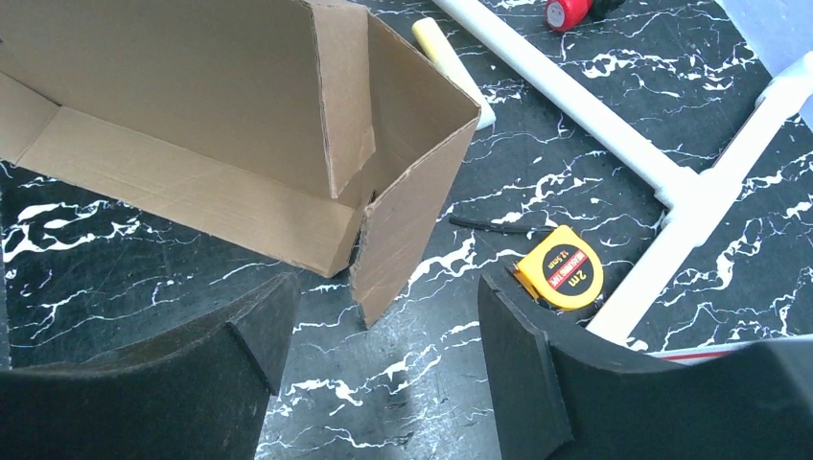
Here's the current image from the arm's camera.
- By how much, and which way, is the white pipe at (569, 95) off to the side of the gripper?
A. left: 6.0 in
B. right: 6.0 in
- B.
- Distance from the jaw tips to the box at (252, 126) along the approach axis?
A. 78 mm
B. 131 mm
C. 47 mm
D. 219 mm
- B.
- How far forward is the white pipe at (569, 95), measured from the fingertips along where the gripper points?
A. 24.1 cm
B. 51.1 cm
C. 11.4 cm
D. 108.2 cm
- A.
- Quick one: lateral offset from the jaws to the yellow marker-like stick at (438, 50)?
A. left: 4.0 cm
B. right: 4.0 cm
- B.
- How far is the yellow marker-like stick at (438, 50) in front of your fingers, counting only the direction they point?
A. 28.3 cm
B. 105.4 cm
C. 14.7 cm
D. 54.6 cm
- A.
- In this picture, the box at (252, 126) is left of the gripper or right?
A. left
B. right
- A.
